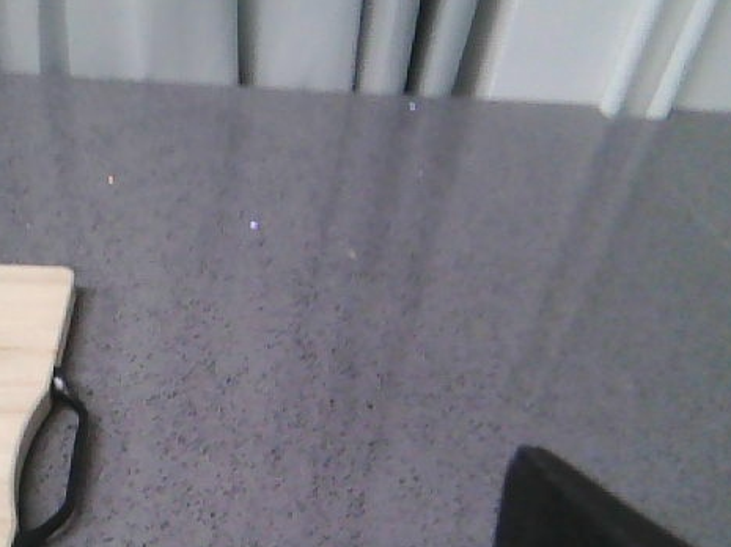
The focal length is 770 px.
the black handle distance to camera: 31.5 centimeters.
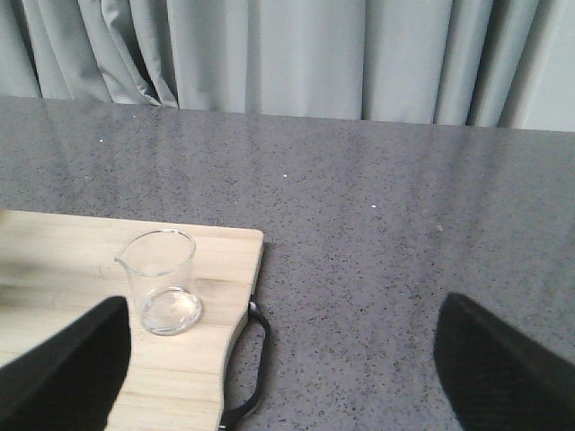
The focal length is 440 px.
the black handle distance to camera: 26.7 centimeters.
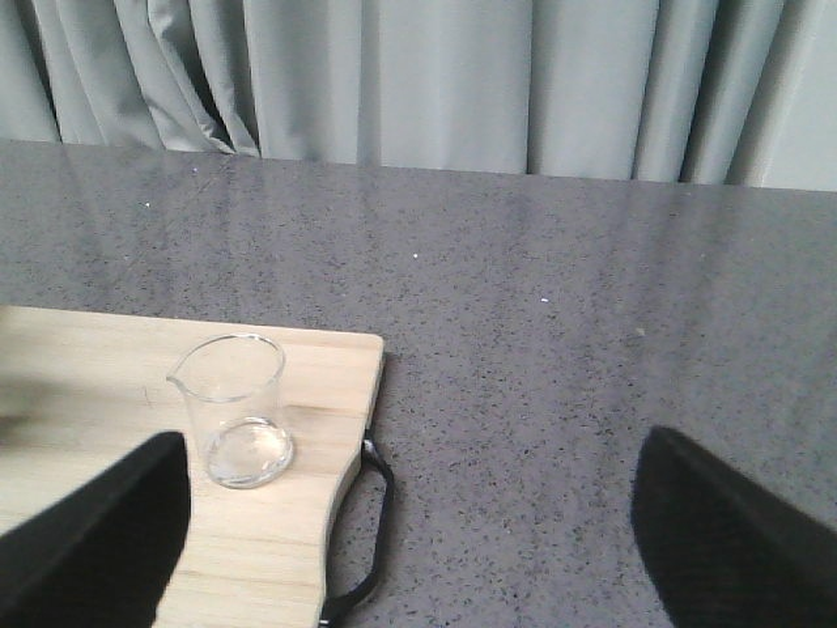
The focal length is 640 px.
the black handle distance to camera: 26.6 centimeters.
